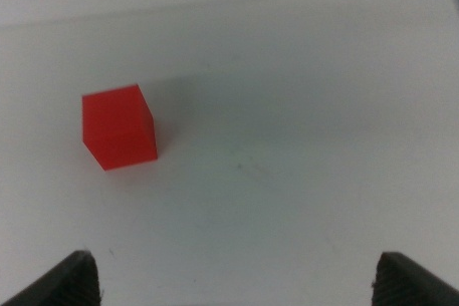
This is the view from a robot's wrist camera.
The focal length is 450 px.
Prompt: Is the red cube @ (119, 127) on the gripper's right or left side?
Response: Left

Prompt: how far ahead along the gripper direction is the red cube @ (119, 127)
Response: Around 25.3 centimeters

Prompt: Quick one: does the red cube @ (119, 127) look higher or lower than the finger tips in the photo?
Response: Higher

